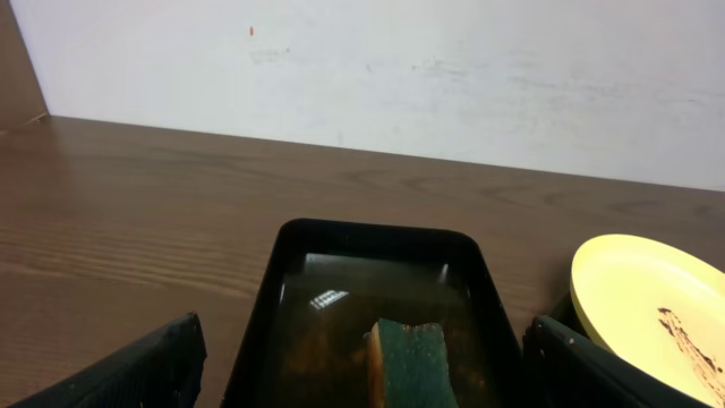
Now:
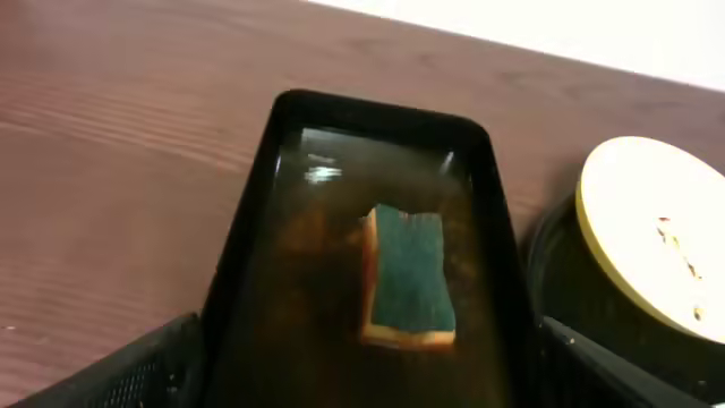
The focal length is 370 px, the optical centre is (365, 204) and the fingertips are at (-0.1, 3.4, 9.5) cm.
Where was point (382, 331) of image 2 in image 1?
out of view
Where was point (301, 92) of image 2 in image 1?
[303, 221]
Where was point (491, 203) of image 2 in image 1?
[488, 309]
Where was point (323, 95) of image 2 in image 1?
[323, 222]
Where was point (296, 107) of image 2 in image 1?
[298, 235]
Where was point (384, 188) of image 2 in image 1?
[385, 304]
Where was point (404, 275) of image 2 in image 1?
[411, 389]
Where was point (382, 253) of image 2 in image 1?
[387, 368]
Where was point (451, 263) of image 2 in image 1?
[459, 373]
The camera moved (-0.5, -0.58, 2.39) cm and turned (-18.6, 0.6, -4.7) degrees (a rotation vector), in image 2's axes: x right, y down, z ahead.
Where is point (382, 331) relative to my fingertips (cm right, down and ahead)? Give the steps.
In image 1: out of view, so can't triangulate
Depth ≈ 21.3 cm
Right of the camera = (x - centre x) × depth / focal length = (382 - 365) × 21.3 / 370 = 1.0 cm
Down from the camera = (y - centre y) × depth / focal length = (331 - 204) × 21.3 / 370 = 7.3 cm
Offset = (right, down, depth) - fingertips = (1.0, 7.3, 21.3) - (-0.1, 3.4, 9.5) = (1.1, 3.9, 11.8) cm
Would closing now pinch that exact spot? no
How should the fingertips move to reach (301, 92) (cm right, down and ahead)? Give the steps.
In image 1: (303, 221)
Lens distortion: small
With the camera's turn undone = (303, 221) rotated by (18.6, -0.6, 4.7) degrees = (300, 92)
Disparity in x = 300 - 301 = -1 px, too small to triangulate
Depth ≈ 31.3 cm
Right of the camera = (x - centre x) × depth / focal length = (301 - 365) × 31.3 / 370 = -5.4 cm
Down from the camera = (y - centre y) × depth / focal length = (92 - 204) × 31.3 / 370 = -9.5 cm
Offset = (right, down, depth) - fingertips = (-5.4, -9.5, 31.3) - (-0.1, 3.4, 9.5) = (-5.3, -12.9, 21.8) cm
Would closing now pinch that exact spot? no
